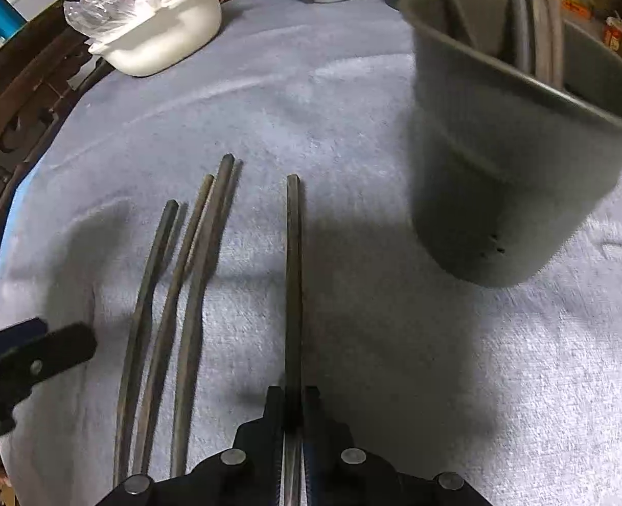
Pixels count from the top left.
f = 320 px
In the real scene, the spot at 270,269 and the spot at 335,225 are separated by 3.8 centimeters, point to point.
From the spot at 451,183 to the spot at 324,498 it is 9.5 centimeters.
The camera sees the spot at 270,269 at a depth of 15.0 centimeters.
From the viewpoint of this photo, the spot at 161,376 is 13.7 centimeters away.
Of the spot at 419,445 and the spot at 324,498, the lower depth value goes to the spot at 324,498.
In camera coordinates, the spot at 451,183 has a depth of 8.9 centimeters.
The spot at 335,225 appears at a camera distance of 15.3 centimeters.
